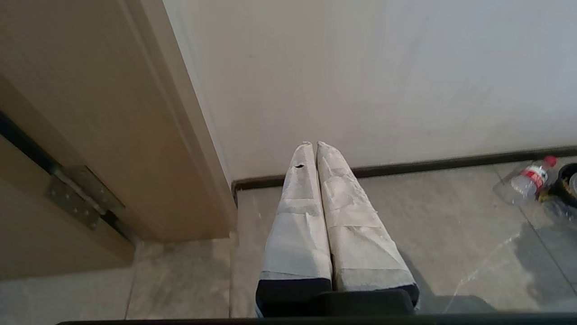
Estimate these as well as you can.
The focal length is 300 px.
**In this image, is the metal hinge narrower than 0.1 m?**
yep

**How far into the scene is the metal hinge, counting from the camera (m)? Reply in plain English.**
It's about 0.576 m away.

